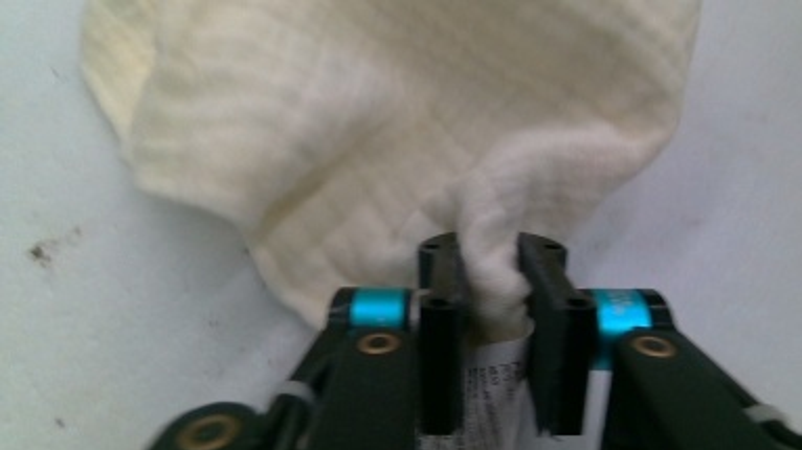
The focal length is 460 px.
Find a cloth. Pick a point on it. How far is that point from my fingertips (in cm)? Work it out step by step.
Where the fingertips would meet: at (483, 281), depth ≈ 11.4 cm
Cloth: at (371, 124), depth ≈ 9.9 cm
Ahead = object depth − fingertip depth = 9.9 − 11.4 = -1.5 cm
Right of the fingertips ≈ -2.5 cm
Down from the fingertips ≈ -3.5 cm
Straight-line distance = √(ahead² + right² + down²) = √((-1.5)² + (-2.5)² + (-3.5)²) = 4.6 cm
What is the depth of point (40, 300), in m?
0.113
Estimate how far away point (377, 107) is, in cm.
9.9
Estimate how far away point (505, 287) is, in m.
0.085
